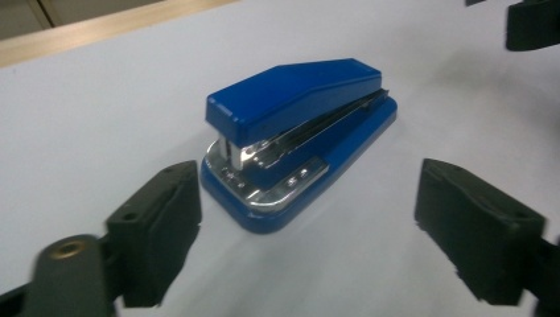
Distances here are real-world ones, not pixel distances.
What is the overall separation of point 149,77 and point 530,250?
23.2cm

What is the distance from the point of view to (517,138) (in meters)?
0.19

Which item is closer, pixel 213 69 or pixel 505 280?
pixel 505 280

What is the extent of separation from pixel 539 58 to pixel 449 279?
0.868ft

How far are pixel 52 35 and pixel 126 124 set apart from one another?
0.21 meters

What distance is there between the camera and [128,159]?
0.537 feet

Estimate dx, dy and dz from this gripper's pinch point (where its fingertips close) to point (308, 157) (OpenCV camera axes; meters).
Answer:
(0.005, -0.008, 0.036)

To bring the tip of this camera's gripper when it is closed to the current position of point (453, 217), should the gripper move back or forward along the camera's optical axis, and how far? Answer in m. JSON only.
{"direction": "back", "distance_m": 0.036}

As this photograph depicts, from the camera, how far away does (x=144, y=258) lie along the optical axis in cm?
6.1

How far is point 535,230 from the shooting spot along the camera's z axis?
0.202 ft

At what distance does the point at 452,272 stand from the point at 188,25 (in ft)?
0.93

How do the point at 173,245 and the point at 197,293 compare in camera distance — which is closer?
the point at 173,245

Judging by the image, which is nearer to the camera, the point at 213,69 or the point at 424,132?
the point at 424,132

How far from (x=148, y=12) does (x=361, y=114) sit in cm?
29.9

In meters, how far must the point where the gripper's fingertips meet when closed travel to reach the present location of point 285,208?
0.03

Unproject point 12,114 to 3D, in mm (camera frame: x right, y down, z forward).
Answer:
(-171, -29, 182)

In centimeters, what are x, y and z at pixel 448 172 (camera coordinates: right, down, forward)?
(4.9, 0.4, 8.4)

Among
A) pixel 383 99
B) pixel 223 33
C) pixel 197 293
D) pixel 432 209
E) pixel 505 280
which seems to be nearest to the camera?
pixel 505 280

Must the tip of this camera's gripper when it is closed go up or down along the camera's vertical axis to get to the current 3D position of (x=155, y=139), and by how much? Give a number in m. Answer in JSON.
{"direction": "up", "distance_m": 0.019}

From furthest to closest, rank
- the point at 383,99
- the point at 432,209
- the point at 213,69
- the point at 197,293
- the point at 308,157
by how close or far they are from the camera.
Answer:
1. the point at 213,69
2. the point at 383,99
3. the point at 308,157
4. the point at 197,293
5. the point at 432,209

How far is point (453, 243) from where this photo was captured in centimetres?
7.9

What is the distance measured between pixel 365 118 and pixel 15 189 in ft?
0.65

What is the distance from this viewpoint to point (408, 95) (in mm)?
219

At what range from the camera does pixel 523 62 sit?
262 mm

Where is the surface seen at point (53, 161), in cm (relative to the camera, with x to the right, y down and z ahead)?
(-12.7, 0.2, 16.0)

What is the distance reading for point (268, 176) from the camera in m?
0.14

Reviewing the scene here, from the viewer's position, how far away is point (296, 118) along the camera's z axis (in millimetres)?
127
